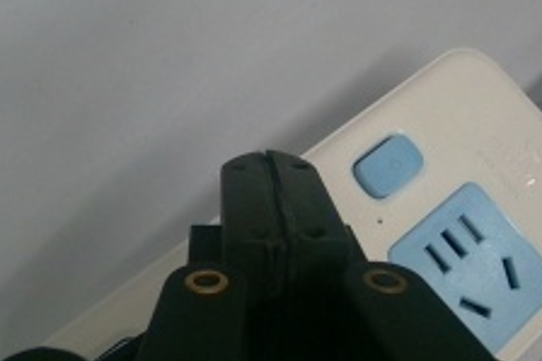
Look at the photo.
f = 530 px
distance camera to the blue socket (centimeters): 13
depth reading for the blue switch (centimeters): 14
